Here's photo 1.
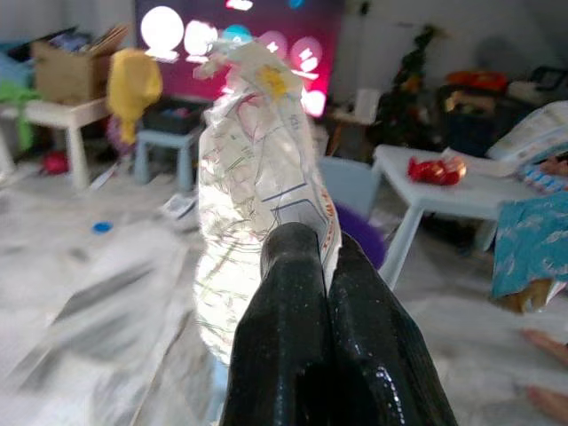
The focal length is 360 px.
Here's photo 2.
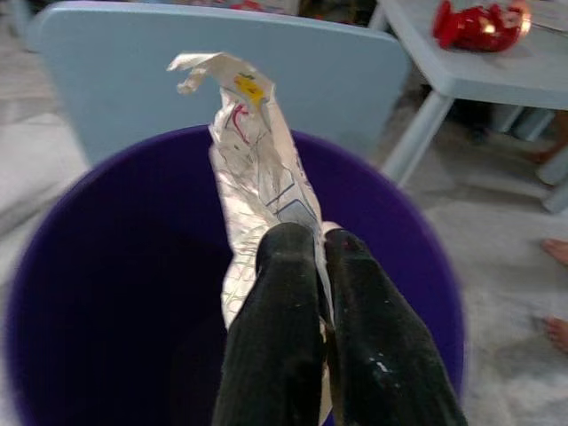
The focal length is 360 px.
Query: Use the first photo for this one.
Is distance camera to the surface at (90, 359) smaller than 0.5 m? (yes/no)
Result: no
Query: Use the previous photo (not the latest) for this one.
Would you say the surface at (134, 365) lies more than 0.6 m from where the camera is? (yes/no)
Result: yes
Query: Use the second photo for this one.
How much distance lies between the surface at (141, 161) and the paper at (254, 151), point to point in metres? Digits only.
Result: 0.192
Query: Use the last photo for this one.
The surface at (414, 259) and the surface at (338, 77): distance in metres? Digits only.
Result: 0.227
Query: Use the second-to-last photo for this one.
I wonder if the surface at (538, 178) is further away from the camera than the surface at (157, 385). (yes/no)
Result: yes
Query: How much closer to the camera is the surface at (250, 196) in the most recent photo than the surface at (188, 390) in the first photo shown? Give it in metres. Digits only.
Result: 0.877
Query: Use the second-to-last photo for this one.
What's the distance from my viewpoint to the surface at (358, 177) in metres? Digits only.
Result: 0.909
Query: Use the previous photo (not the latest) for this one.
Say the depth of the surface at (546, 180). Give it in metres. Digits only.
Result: 1.437
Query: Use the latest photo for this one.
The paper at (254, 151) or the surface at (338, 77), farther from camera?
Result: surface at (338, 77)
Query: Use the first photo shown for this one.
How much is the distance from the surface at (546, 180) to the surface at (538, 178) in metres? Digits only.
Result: 0.034
